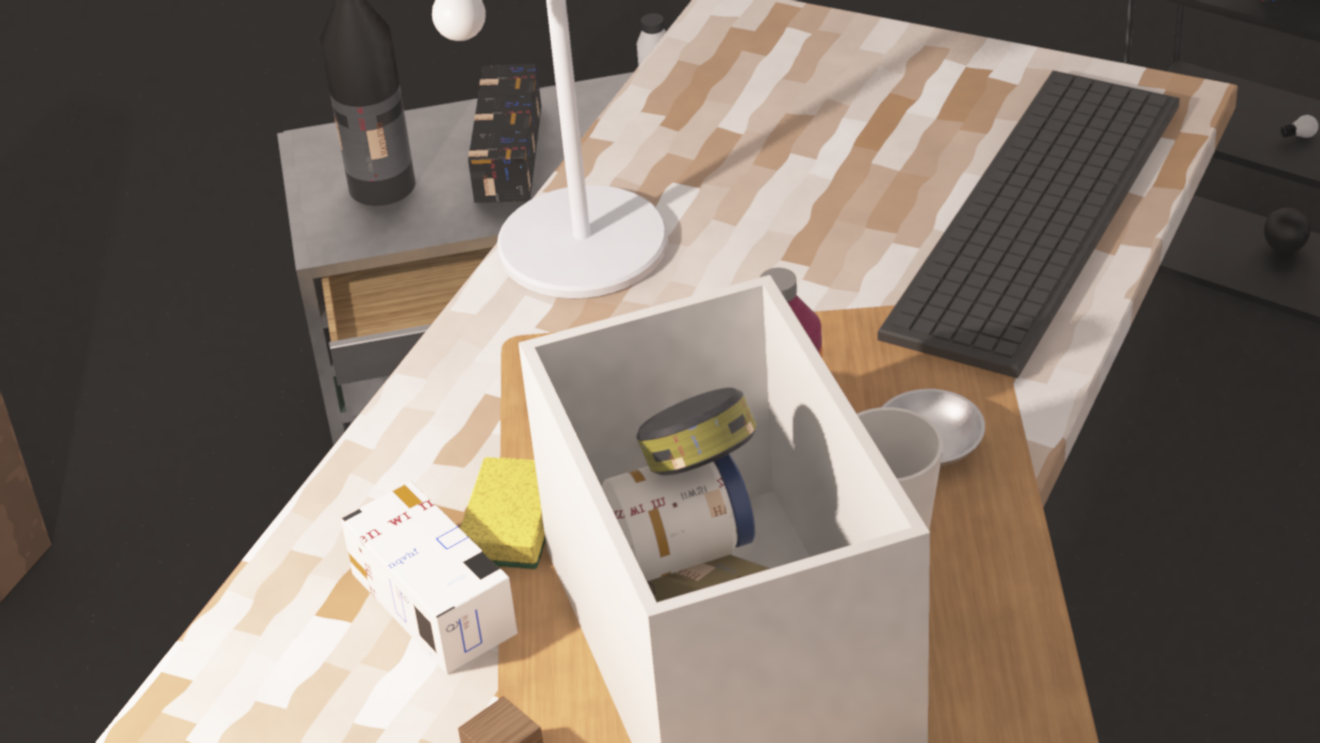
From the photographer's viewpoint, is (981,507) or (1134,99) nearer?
(981,507)

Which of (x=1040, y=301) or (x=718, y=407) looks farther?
(x=1040, y=301)

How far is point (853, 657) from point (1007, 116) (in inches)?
32.92

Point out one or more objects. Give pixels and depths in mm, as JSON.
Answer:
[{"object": "jar", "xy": [682, 515], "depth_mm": 1753}, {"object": "sponge", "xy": [506, 513], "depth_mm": 1922}]

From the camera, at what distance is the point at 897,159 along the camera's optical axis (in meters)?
2.29

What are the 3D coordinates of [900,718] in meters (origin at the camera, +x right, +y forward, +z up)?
(0.173, 1.719, -0.249)

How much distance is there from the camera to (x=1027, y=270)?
83.80 inches

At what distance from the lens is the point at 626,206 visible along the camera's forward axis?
2244mm

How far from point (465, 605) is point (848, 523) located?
0.29 m

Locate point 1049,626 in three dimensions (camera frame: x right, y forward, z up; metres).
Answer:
(0.298, 1.830, -0.195)

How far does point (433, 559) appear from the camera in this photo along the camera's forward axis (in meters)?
1.84

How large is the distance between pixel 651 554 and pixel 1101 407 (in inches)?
67.30

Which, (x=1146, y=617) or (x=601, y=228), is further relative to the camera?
(x=1146, y=617)

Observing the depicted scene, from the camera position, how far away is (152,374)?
3.54 meters

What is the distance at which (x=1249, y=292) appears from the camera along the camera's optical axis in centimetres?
348.9

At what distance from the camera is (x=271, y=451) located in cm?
339.0

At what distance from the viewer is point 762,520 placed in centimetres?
193.3

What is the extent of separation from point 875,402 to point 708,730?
1.523 feet
